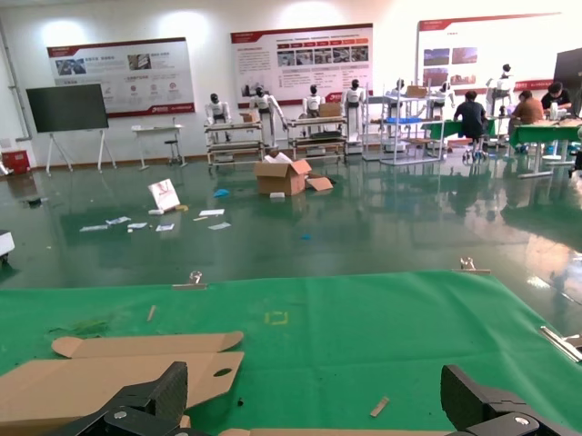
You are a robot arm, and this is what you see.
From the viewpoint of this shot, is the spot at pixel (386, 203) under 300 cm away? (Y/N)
N
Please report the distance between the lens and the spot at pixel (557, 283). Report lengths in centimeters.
approximately 236.9 cm
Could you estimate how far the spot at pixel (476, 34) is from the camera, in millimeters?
approximately 5831 mm
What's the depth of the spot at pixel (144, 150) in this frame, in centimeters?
approximately 665.2 cm
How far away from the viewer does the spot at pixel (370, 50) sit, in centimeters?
approximately 628.0 cm
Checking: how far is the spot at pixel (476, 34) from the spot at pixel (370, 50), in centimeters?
approximately 171.5 cm
